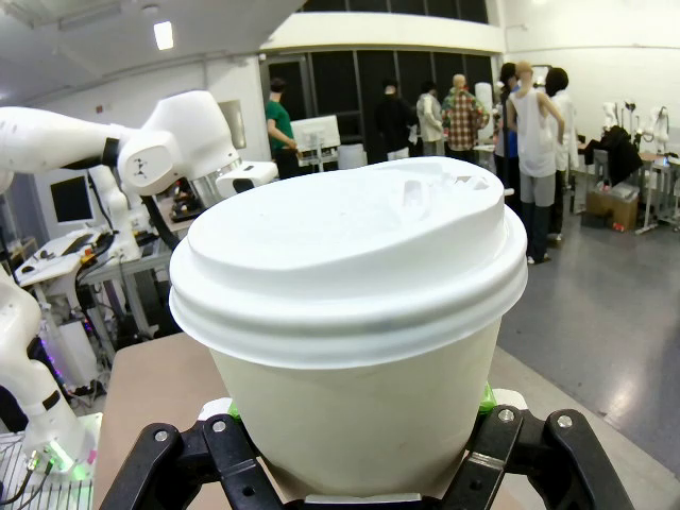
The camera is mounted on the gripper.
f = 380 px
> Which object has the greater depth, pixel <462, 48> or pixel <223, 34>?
Pixel <462, 48>
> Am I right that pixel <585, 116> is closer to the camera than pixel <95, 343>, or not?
Nope
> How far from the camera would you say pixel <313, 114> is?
6.18 metres
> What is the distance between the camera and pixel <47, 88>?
3.88 metres
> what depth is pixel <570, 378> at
1.75 metres
